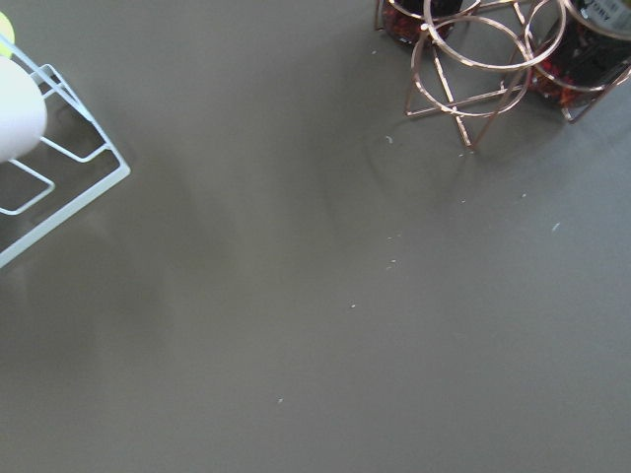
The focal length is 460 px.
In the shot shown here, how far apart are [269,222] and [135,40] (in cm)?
22.1

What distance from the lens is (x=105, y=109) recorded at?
414 millimetres

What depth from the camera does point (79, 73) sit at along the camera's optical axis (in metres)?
0.424

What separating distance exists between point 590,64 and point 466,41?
114mm

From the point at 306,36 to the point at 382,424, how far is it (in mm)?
339

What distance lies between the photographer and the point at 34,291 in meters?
0.379

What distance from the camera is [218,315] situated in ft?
1.203

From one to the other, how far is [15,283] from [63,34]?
23.8cm

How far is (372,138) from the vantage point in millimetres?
395

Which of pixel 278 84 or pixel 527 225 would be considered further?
pixel 278 84

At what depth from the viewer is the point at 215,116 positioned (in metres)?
0.407

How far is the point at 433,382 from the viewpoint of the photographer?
0.346 meters

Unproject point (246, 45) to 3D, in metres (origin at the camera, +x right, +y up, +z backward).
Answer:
(-0.064, 0.178, -0.422)

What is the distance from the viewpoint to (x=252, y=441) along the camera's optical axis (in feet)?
1.127

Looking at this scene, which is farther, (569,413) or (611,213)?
(611,213)

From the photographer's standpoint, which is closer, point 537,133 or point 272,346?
point 272,346

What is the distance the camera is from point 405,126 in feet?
1.299

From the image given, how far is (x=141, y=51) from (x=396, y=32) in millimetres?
234

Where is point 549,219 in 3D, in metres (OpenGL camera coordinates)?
(0.189, 0.016, -0.370)

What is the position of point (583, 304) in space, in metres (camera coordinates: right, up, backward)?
(0.206, -0.050, -0.352)

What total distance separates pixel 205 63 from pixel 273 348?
26.3cm
